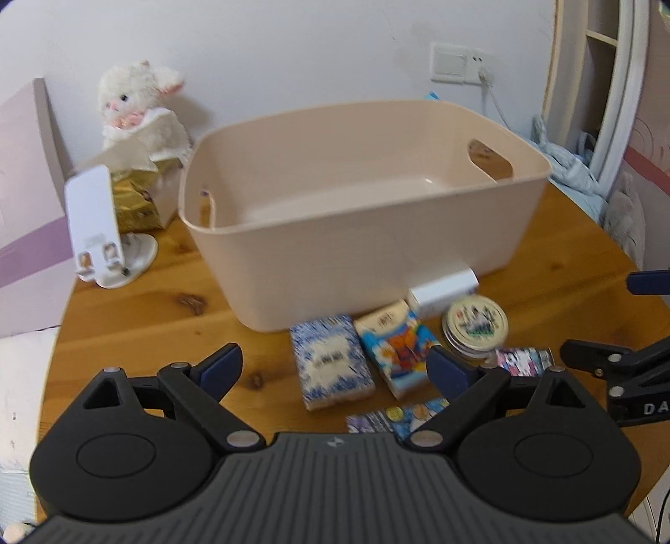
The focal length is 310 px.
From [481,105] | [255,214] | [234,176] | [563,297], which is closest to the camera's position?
[563,297]

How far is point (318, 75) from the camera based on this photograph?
1.668 ft

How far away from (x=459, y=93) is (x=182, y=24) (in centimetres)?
59.5

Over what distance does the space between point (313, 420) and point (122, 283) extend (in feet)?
0.876

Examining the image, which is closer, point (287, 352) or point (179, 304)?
point (287, 352)

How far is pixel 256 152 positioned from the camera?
31.6 centimetres

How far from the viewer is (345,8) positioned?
418 mm

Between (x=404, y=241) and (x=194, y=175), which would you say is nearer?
(x=404, y=241)

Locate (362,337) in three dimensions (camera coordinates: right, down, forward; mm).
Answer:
(18, 46, 222)

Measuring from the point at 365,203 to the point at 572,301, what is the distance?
263mm

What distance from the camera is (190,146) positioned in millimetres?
487

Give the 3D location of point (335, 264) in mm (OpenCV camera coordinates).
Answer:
(-1, -5, 192)

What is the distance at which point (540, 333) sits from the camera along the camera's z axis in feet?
0.767

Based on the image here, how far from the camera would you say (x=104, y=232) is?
10.27 inches

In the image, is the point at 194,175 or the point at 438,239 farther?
the point at 194,175

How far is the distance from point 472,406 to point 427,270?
161 mm

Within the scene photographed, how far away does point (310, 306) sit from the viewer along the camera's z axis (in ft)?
0.723

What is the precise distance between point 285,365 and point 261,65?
20.25 inches

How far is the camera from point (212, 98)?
0.483 metres

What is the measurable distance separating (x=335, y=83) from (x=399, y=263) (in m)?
0.482

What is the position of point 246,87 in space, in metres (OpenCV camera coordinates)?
(-0.167, -0.343, 0.488)

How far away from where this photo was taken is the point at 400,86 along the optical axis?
0.560m

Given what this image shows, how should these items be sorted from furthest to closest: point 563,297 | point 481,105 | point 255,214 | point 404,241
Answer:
point 481,105
point 255,214
point 563,297
point 404,241
